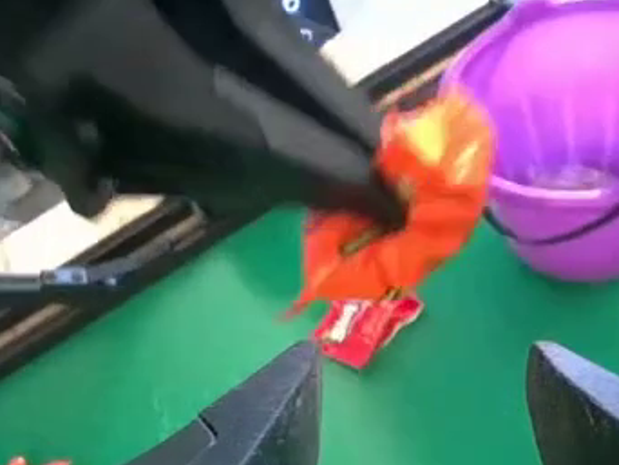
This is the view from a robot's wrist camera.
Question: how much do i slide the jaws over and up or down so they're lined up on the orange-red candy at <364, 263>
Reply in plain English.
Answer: To center the orange-red candy at <364, 263> on the tool axis, the gripper moves 0.6 inches to the left and 0.3 inches up.

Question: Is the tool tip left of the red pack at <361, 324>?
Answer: no

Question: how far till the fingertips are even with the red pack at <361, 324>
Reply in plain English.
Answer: For the fingertips to be even with the red pack at <361, 324>, the arm must advance 11.7 inches.

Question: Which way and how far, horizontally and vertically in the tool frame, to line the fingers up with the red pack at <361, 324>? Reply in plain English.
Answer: In the gripper's frame, pointing the fingers straight at the red pack at <361, 324> calls for a shift of 1.1 inches to the left and 5.2 inches down.

